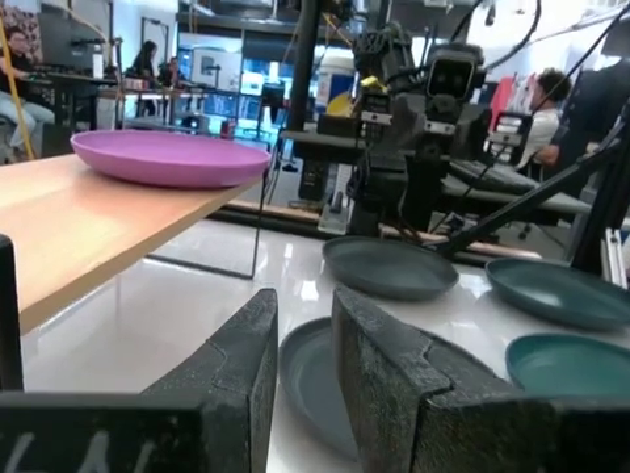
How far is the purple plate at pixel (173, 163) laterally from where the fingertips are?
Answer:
Approximately 8.7 cm to the left.
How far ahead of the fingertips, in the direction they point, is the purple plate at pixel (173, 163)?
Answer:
25.6 cm or so.
